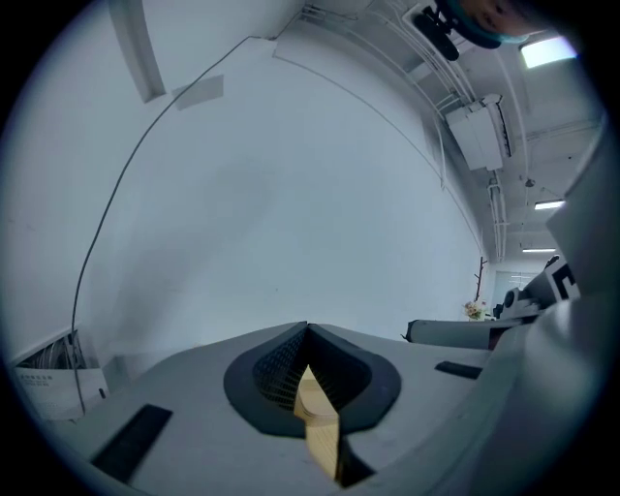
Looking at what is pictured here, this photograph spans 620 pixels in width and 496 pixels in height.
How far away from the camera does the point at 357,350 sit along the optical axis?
0.207ft

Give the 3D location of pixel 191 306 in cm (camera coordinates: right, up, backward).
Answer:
(-35.8, -17.9, -35.2)

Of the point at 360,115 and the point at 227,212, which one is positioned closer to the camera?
the point at 227,212

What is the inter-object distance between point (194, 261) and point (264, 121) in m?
0.549

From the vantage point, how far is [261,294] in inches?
17.31

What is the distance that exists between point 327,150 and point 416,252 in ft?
2.461

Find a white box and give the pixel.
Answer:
[48, 383]

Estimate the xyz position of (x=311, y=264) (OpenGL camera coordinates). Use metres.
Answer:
(0.005, -0.062, -0.509)

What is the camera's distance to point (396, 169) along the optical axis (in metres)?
0.721

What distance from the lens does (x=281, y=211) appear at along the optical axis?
47.0 centimetres

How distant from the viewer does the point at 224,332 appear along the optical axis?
1.264 feet

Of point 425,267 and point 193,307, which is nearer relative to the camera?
point 193,307

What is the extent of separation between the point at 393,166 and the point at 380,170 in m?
0.151

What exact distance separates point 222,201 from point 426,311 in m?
1.353

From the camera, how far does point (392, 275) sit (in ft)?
2.225

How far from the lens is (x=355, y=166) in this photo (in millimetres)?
596

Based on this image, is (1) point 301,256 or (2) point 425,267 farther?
(2) point 425,267

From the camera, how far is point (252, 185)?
1.419 ft
